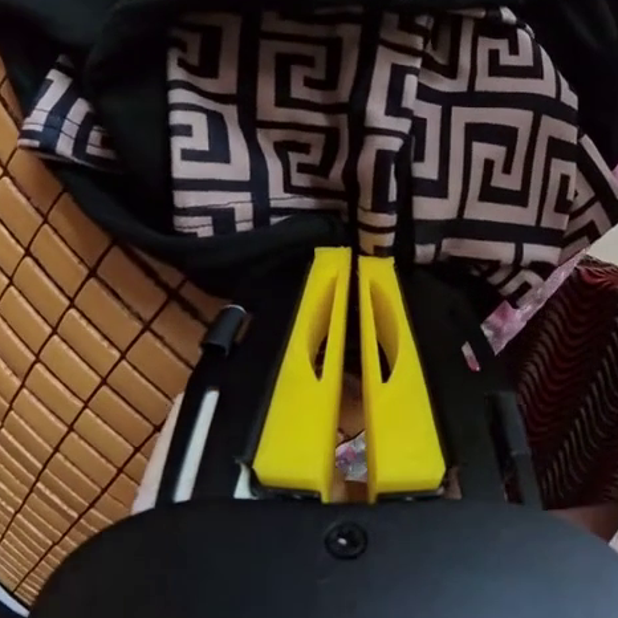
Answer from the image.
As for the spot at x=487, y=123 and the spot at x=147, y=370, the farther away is the spot at x=147, y=370.
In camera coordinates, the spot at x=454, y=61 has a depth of 6.5 in.
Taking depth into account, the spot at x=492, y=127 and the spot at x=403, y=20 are 2.9 in apart.
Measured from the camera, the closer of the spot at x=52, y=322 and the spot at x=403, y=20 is the spot at x=403, y=20.
